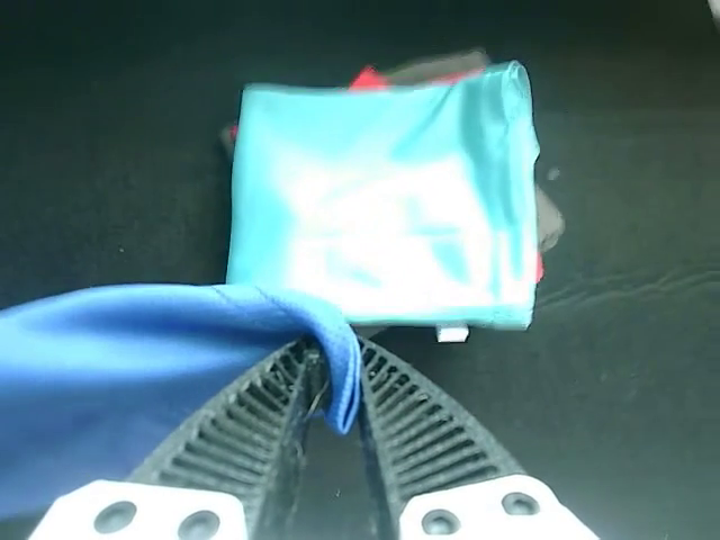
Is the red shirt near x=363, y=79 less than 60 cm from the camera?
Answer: yes
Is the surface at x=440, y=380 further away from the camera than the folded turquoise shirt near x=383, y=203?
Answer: yes
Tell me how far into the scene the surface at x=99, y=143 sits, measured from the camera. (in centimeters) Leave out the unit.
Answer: 32.0
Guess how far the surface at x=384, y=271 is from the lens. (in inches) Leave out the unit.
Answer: 10.1
